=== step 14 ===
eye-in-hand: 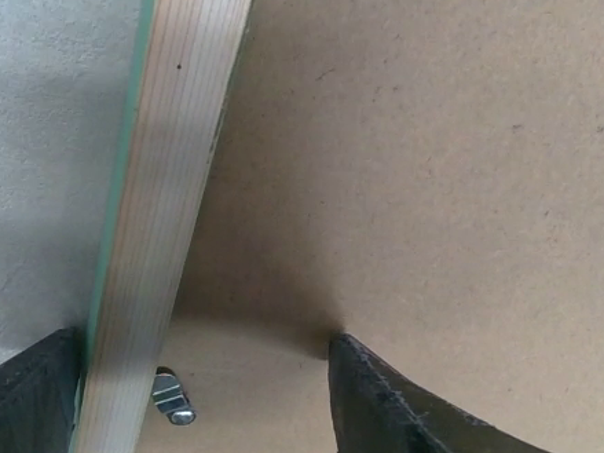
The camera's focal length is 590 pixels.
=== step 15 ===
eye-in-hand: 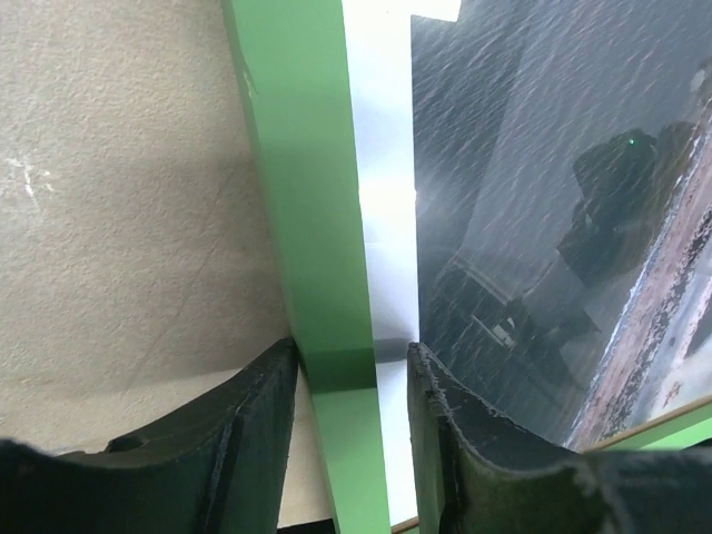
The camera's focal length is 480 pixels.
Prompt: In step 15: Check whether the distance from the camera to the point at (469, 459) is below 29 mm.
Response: no

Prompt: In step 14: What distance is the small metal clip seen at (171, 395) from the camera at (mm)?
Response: around 163 mm

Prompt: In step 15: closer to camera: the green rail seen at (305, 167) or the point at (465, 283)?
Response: the green rail seen at (305, 167)

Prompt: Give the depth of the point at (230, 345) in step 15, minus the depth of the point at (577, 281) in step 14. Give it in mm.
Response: -37 mm

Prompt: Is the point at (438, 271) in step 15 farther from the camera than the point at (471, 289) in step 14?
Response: no

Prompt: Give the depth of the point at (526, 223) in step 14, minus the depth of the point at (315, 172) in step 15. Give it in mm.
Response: 50 mm

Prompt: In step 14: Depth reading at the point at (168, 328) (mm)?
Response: around 150 mm

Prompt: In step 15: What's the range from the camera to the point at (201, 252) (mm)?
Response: around 124 mm

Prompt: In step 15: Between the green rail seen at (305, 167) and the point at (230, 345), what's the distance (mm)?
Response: around 61 mm

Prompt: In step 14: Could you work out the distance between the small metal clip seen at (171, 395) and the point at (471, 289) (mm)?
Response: around 88 mm

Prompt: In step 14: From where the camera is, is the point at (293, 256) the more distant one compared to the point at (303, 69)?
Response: yes

